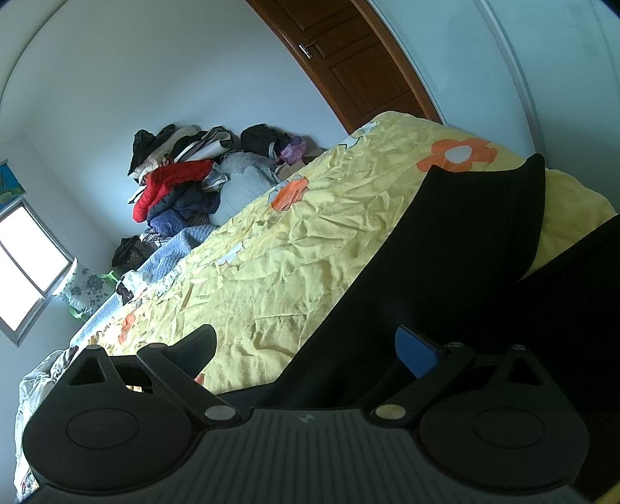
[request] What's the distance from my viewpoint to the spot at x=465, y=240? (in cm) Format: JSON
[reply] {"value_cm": 17.7}
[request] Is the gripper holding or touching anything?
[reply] Its fingers are spread apart with nothing clearly gripped, though black fabric lies right by them and I can't tell if they touch it.
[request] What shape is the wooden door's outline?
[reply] The part of the door in view looks rectangular, tilted by the camera angle.
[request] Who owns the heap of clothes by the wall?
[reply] Can't tell from the photo.
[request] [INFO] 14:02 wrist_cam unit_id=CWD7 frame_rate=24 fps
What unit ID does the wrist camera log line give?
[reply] The log line gives the unit ID as CWD7.
